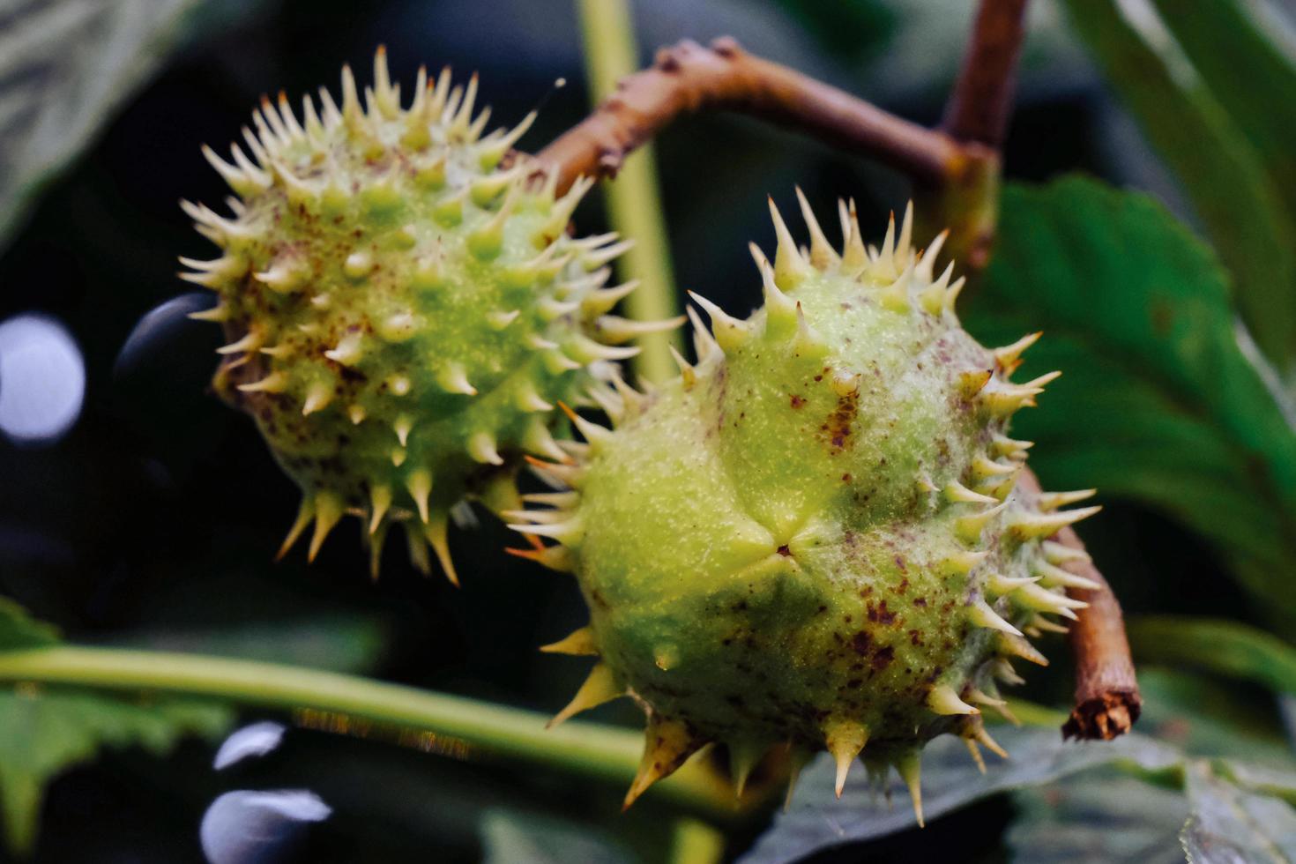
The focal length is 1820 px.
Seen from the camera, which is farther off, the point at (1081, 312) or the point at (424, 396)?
The point at (1081, 312)

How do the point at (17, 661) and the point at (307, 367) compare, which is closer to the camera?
The point at (307, 367)

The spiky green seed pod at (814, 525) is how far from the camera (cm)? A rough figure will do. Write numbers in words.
Seventeen centimetres

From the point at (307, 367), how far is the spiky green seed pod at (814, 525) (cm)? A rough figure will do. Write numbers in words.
Six centimetres

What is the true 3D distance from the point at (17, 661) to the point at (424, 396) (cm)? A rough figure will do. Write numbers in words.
Eight centimetres

